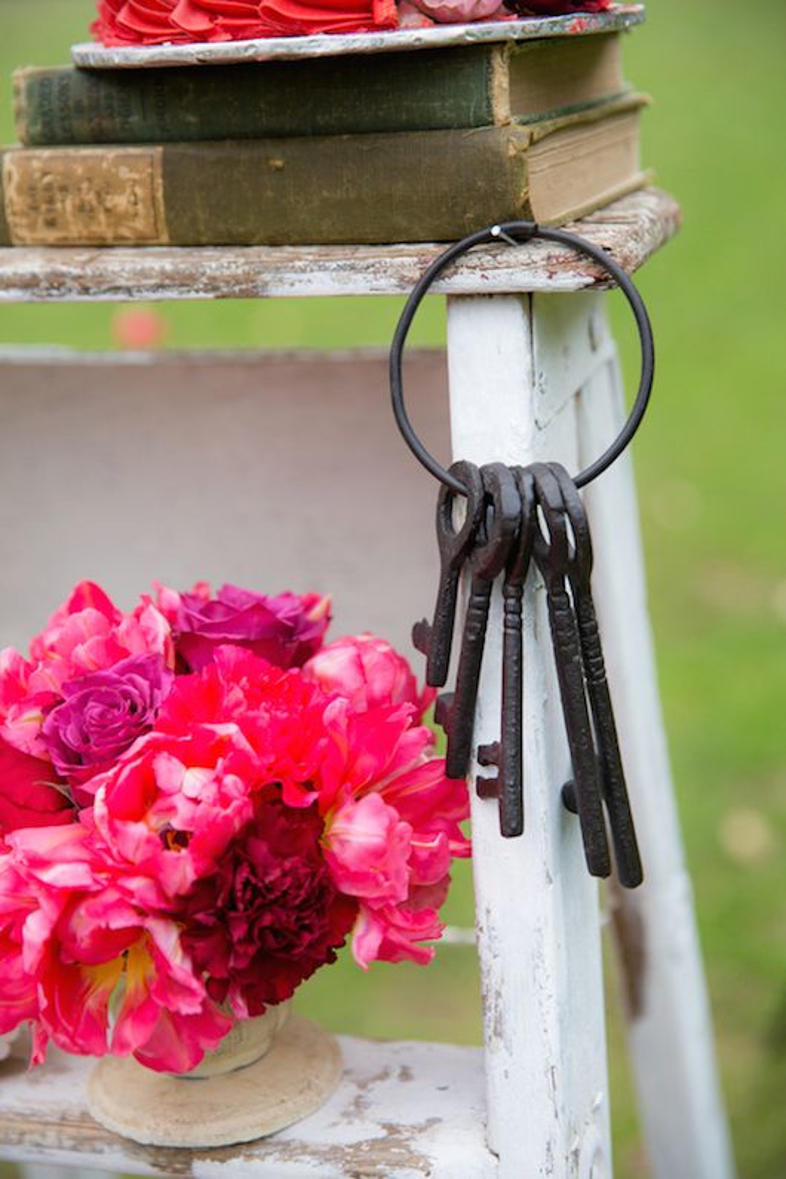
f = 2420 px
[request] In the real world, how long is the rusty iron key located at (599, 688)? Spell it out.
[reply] One hundred sixty-six millimetres.
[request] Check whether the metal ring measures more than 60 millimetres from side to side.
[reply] Yes.
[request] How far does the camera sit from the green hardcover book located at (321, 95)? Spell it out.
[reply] Nine hundred thirty-six millimetres.
